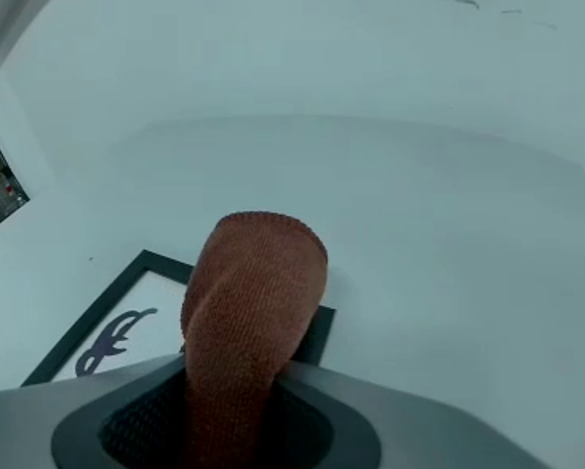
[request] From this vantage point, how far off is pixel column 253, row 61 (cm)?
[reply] 46.5 cm
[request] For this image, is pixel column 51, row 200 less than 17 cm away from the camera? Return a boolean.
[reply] false
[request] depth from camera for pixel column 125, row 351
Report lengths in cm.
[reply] 11.9 cm
